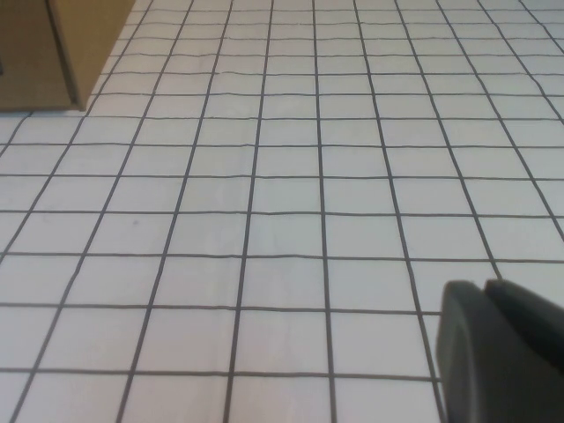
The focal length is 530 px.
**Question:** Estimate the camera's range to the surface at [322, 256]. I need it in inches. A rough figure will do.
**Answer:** 13

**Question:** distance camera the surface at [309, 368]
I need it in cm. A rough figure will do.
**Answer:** 26

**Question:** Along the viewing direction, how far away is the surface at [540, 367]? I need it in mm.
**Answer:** 80

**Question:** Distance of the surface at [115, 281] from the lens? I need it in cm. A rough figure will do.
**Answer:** 31

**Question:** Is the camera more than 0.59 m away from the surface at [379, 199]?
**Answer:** Nope.

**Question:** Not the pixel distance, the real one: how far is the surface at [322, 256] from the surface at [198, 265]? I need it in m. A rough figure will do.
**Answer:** 0.07

